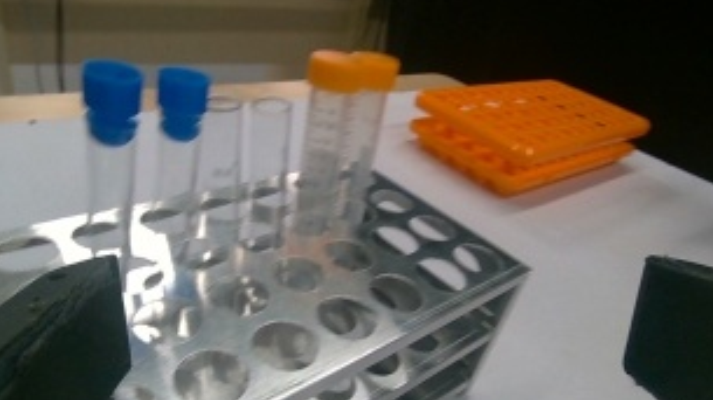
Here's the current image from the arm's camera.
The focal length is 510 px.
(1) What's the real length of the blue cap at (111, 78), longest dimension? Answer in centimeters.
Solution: 2.1 cm
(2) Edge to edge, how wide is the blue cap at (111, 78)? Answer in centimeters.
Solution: 1.4 cm
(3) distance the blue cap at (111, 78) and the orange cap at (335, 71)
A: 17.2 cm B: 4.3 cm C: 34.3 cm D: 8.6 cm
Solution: D
